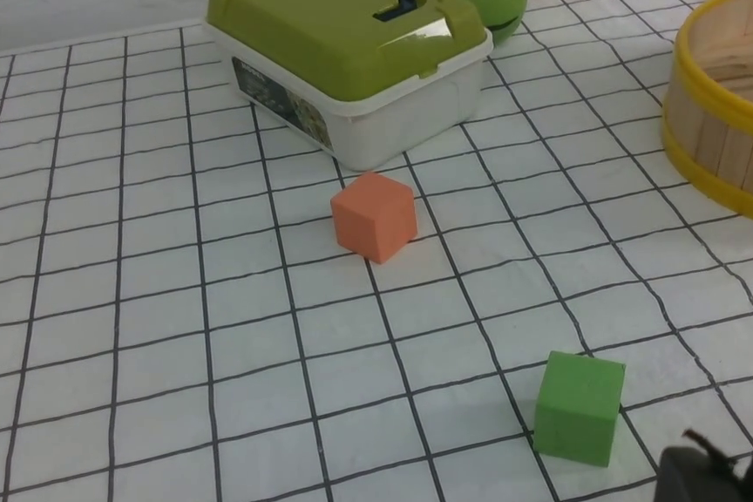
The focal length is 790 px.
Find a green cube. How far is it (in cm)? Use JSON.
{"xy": [582, 380], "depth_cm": 34.8}
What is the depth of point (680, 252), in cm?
45.6
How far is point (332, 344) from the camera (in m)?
0.423
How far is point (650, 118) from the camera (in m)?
0.562
